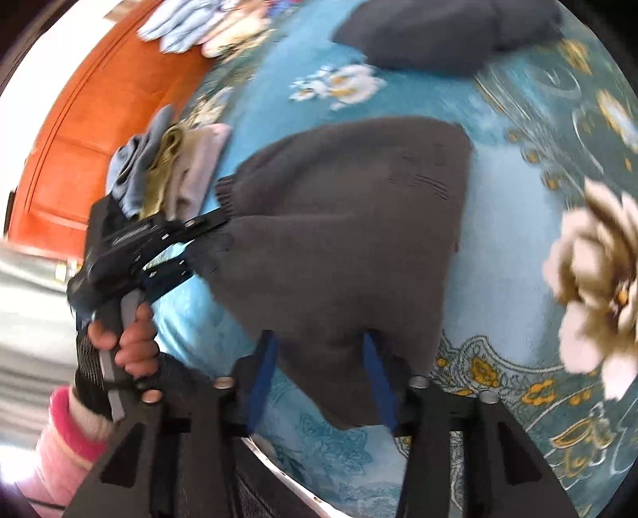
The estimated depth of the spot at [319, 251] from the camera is 145 millimeters.
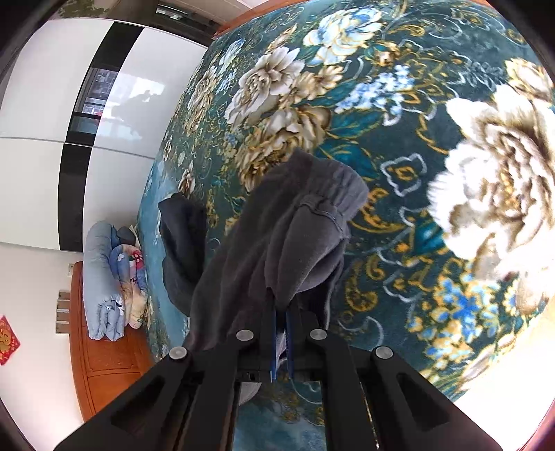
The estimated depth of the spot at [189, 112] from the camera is 855 millimeters.
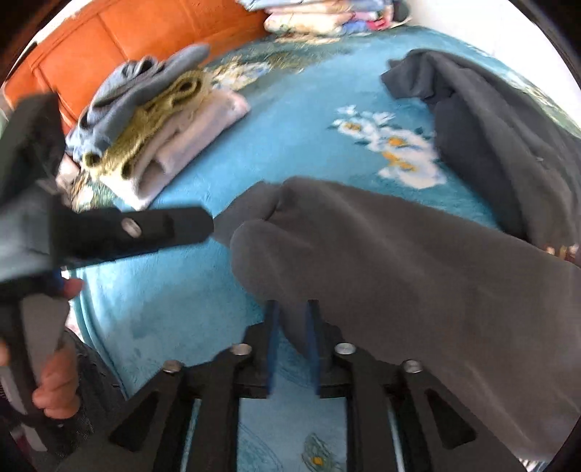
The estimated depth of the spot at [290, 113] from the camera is 322 millimeters.
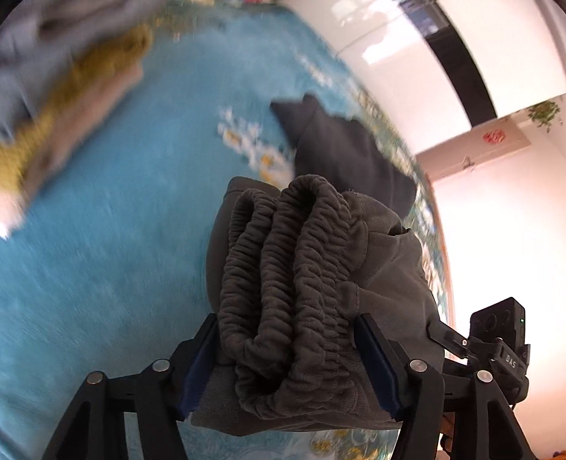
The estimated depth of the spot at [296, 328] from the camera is 98 millimeters.
